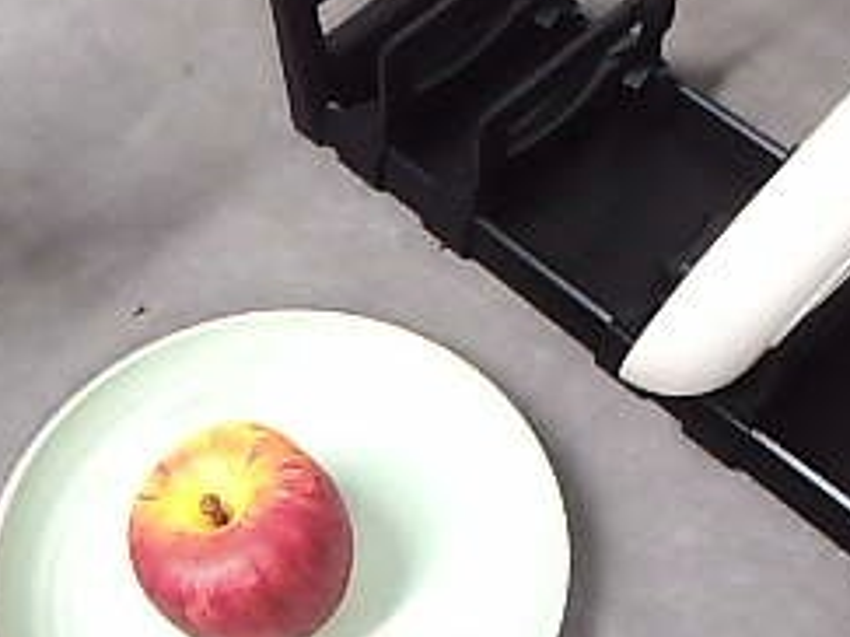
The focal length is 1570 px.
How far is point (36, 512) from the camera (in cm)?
55.5
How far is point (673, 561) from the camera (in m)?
0.55
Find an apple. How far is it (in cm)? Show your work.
Pixel: (239, 533)
Endpoints: (162, 460), (323, 621)
Size in the image = √((323 − 162)² + (621 − 460)²) = 228 px
Real size ≈ 7.3 cm
Depth = focal length × real size ÷ size in the image = 1570 × 7.3 ÷ 228 = 50.3 cm
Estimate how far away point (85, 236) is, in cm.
63.7
